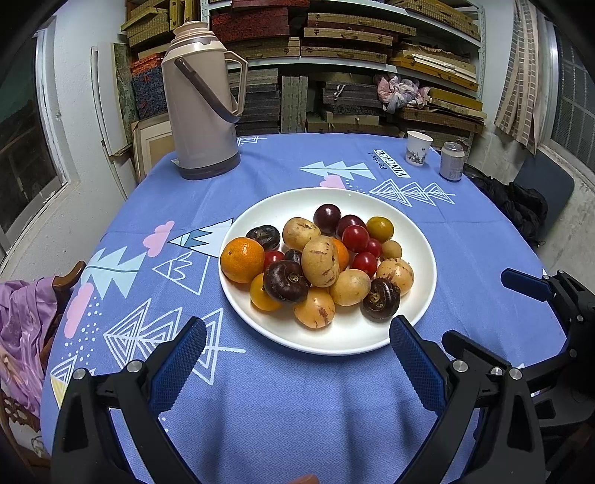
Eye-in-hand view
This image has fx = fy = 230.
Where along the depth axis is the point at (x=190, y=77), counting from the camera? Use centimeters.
30.8 cm.
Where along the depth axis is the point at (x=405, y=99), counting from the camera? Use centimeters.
105.9 cm.
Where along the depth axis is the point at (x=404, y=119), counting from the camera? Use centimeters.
116.1 cm.
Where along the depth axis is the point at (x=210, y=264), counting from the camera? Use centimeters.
28.8 cm.
